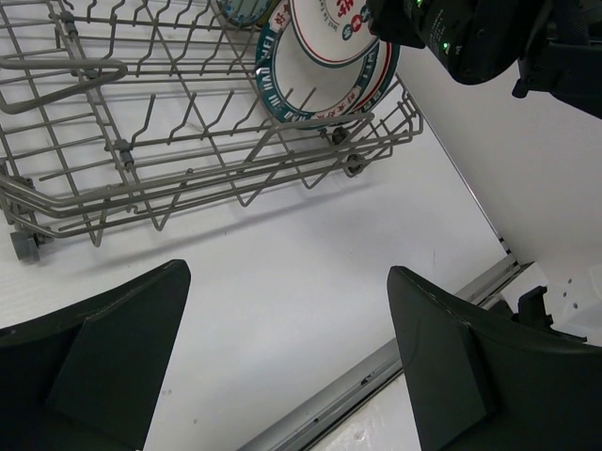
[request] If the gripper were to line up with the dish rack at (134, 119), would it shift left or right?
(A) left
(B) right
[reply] A
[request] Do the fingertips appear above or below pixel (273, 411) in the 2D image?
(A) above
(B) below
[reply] A
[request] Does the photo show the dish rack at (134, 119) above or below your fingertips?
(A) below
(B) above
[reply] B
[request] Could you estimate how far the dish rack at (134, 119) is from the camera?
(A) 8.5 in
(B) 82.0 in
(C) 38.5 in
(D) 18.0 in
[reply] D
